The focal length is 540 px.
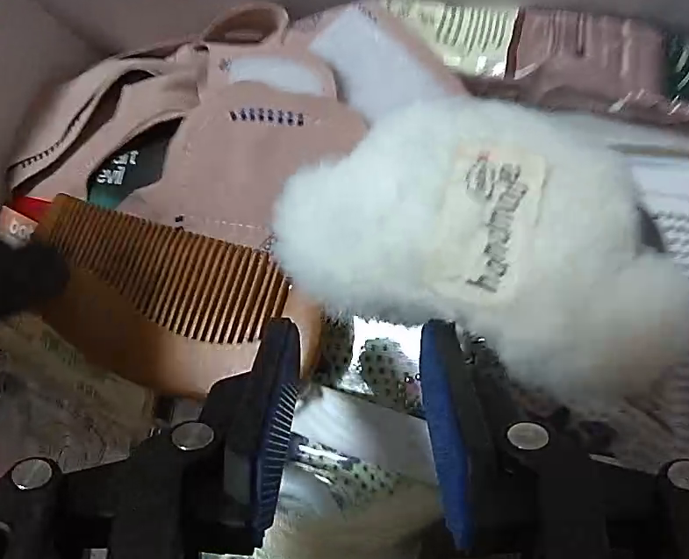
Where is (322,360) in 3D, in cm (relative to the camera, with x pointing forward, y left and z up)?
(15.4, 0.6, -2.3)

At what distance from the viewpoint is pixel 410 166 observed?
12.1 cm

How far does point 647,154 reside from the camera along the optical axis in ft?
0.436

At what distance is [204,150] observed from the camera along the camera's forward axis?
0.161m

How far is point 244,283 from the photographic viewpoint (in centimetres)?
15.5

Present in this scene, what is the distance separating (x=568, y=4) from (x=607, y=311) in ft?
0.321

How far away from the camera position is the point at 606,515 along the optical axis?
69 millimetres

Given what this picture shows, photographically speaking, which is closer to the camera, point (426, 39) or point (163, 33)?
point (426, 39)

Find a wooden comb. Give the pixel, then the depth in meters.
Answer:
(181, 288), 0.160 meters

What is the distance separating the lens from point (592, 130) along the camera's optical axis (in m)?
0.138

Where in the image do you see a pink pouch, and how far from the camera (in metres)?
[244, 138], 0.159 metres

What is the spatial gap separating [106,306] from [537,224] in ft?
0.434

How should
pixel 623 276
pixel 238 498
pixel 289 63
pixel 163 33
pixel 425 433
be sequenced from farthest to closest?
pixel 163 33 > pixel 289 63 > pixel 425 433 > pixel 623 276 > pixel 238 498

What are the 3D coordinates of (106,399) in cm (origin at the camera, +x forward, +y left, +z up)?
(16.6, 7.8, -4.2)

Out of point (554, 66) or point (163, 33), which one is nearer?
point (554, 66)

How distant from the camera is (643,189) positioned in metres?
0.131

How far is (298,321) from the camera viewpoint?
0.149 metres

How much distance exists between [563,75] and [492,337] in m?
0.081

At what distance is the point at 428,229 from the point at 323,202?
1.12 inches
